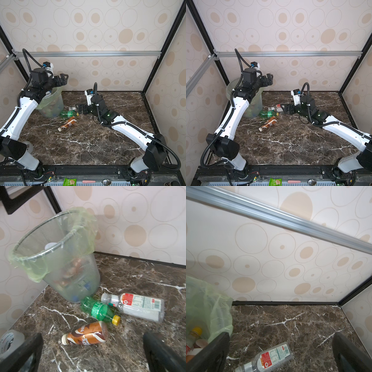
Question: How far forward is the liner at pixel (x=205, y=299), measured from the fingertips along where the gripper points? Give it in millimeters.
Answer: Something like 108 millimeters.

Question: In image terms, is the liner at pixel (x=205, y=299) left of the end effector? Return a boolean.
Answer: true

